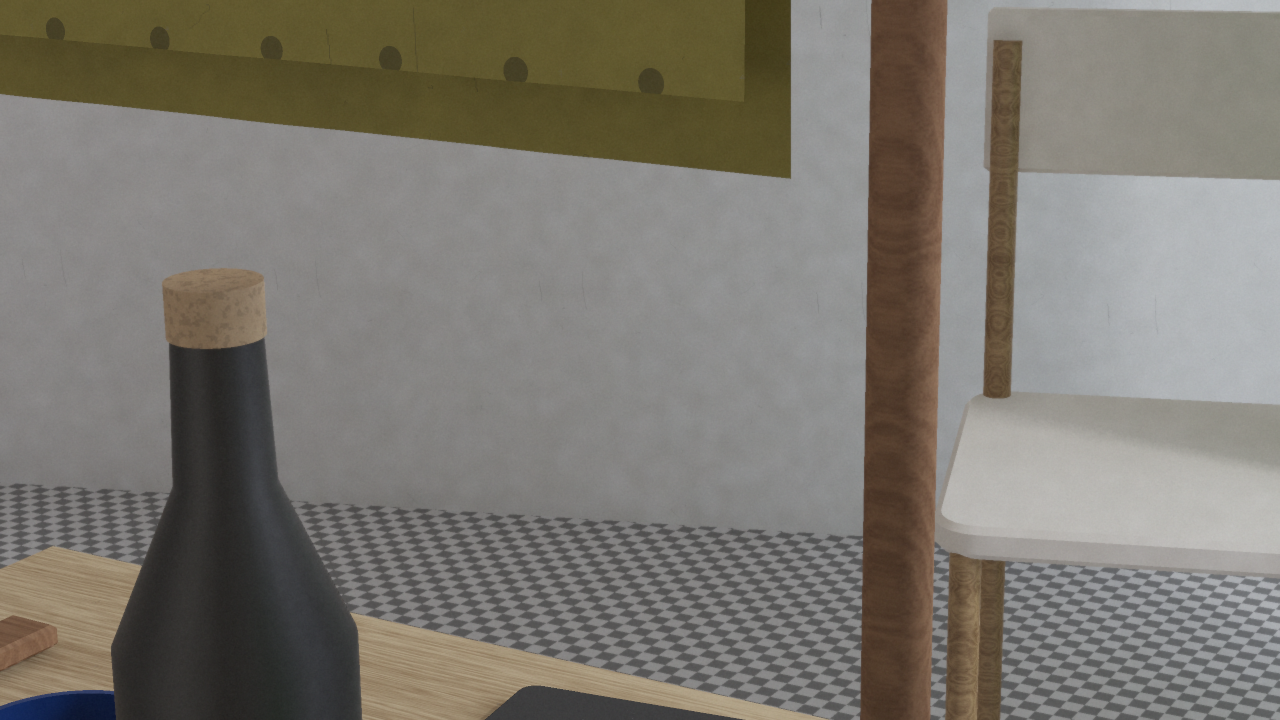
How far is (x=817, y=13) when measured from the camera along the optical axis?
3186 millimetres

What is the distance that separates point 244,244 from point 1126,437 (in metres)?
1.560

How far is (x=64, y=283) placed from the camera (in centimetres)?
352.5

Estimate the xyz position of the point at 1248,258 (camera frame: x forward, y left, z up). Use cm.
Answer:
(315.5, -79.7, 13.3)

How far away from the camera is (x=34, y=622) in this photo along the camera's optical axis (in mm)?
1217

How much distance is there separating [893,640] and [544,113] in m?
0.237

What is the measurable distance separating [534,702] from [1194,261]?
7.225 ft

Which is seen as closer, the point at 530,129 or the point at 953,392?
the point at 530,129

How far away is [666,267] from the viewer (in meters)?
3.325

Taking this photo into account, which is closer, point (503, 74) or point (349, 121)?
point (503, 74)

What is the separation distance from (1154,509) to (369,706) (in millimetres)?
1118

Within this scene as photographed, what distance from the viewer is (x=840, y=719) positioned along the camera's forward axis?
9.146 ft

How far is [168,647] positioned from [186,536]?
0.033 m

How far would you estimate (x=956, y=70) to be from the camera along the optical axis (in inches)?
124.72

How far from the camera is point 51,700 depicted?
92.0cm

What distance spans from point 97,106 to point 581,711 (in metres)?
2.489

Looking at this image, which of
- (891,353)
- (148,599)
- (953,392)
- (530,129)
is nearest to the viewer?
(148,599)

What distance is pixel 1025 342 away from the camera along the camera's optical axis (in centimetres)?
324.8

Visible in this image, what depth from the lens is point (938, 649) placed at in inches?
117.42

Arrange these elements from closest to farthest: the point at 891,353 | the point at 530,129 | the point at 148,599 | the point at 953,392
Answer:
1. the point at 148,599
2. the point at 891,353
3. the point at 530,129
4. the point at 953,392

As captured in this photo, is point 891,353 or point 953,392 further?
point 953,392

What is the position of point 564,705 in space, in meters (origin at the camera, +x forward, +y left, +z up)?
(1.128, 0.035, -0.162)

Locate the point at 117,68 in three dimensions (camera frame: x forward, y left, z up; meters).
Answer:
(1.018, 0.221, 0.123)
